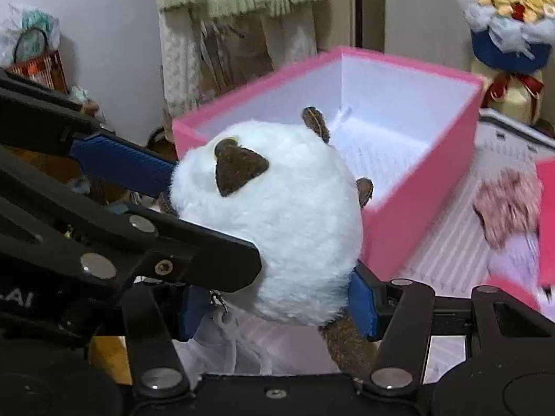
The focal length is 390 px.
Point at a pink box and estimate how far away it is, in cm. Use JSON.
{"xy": [401, 119], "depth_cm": 49.6}
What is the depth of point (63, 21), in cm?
127.1
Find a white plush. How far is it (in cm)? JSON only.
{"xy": [299, 211], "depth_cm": 12.4}
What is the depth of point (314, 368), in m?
0.254
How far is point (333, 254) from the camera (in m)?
0.125
